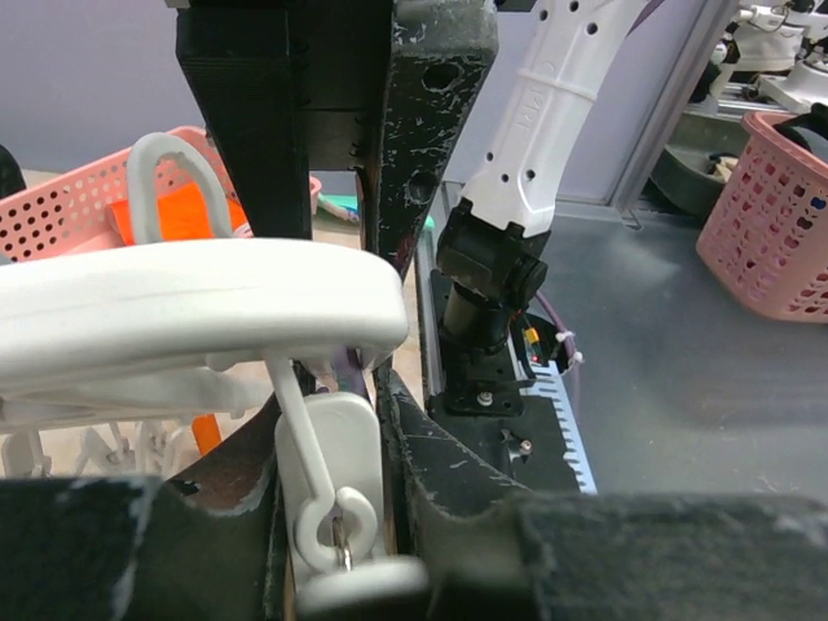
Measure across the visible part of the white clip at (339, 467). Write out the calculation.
Real span: about 1.6 cm
Edges: (280, 473), (381, 463)
Span in pixels = sqrt((381 - 280)^2 + (473 - 463)^2) = 101 px
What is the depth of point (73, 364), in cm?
6.1
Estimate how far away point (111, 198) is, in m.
0.62
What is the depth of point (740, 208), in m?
0.62
